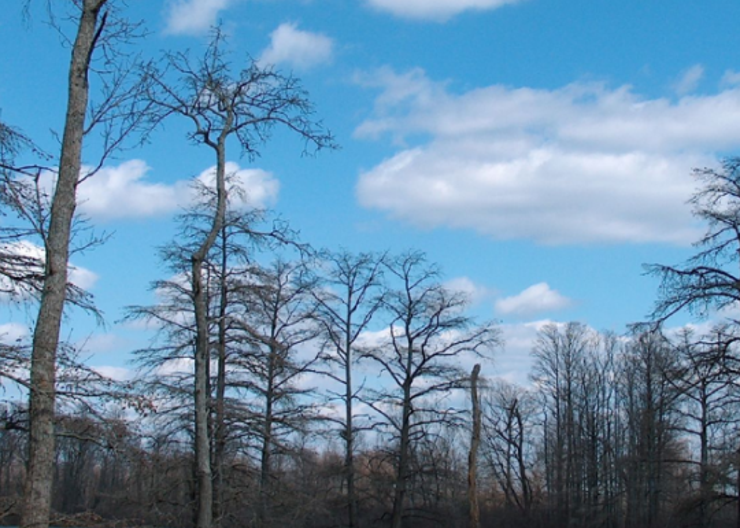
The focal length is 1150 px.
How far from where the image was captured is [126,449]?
12.0 meters

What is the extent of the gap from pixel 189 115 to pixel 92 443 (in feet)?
31.1

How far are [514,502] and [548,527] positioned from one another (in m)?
5.23

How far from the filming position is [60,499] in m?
48.1

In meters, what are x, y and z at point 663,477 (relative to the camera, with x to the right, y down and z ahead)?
(10.87, 7.93, 41.64)

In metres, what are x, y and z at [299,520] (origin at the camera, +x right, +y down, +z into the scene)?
(-1.69, 6.19, 27.76)

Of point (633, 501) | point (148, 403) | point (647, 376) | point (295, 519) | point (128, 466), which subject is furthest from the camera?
point (633, 501)

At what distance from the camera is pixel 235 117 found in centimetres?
2043

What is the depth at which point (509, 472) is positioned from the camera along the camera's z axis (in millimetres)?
66683

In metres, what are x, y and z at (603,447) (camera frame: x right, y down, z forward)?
(13.77, 10.84, 66.64)

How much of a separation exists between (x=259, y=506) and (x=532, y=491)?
151 ft

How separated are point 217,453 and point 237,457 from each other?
17.2 ft

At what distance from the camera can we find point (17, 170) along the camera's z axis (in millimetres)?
12548

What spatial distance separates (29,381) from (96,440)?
0.90 m

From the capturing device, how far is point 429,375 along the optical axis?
38.7 m

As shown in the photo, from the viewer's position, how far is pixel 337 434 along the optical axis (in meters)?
34.9

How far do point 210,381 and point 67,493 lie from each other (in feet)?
66.5

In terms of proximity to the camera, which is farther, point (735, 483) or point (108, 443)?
point (735, 483)

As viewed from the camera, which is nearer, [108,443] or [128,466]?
[108,443]

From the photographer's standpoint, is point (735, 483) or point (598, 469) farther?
point (598, 469)

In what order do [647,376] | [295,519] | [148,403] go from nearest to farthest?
[148,403] < [295,519] < [647,376]

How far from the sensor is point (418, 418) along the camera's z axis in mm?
38614

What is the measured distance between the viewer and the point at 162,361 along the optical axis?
24083mm
